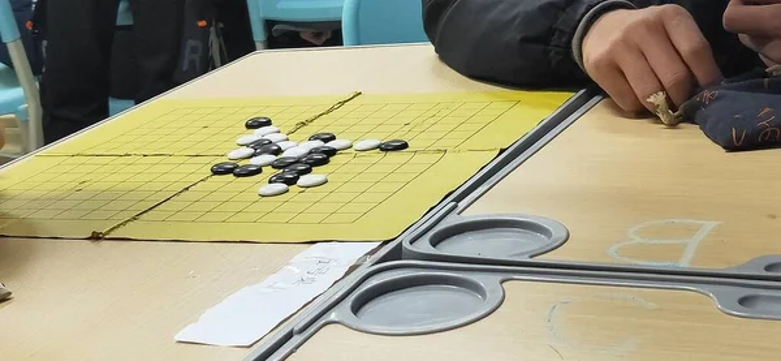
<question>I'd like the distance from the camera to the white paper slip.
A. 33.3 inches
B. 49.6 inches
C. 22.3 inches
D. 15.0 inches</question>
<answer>A. 33.3 inches</answer>
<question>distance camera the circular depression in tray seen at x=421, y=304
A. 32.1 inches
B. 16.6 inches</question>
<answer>A. 32.1 inches</answer>
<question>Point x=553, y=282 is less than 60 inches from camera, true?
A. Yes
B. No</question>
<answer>A. Yes</answer>
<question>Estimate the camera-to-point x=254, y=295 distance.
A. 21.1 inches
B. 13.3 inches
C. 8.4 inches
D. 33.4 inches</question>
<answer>D. 33.4 inches</answer>
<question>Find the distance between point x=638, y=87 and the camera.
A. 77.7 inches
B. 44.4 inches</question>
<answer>B. 44.4 inches</answer>
